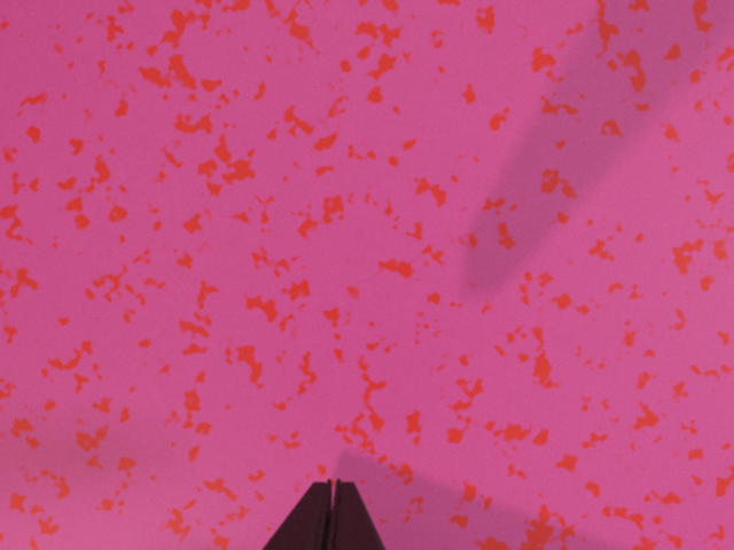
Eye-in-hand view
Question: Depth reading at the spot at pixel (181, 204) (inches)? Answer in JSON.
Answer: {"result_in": 6.6}

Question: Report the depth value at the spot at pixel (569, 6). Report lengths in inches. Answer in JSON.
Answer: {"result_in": 6.2}

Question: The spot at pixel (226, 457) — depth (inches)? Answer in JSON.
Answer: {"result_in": 6.8}

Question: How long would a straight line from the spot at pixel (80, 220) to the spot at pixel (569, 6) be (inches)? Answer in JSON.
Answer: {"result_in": 5.4}

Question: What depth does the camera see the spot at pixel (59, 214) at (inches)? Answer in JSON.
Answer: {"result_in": 6.6}

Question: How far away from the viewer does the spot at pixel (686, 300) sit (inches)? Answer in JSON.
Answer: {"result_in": 6.5}

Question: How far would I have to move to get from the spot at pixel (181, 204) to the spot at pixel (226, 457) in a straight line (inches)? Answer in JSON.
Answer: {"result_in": 2.8}

